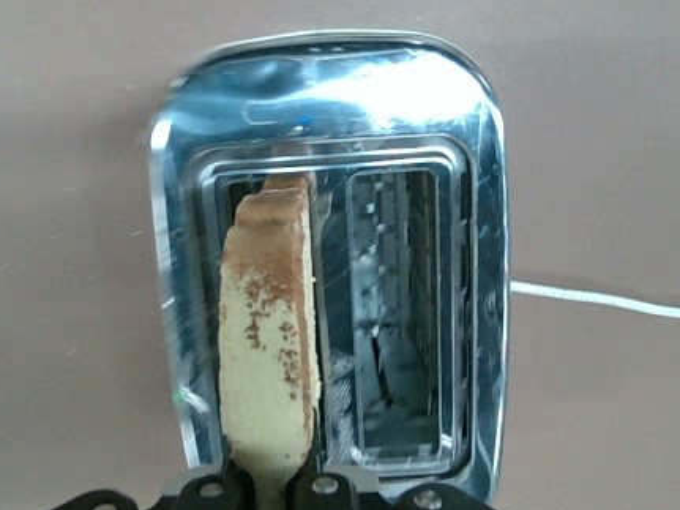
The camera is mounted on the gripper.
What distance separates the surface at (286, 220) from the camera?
Somewhere near 141 mm.

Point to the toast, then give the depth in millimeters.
(270, 326), 120 mm

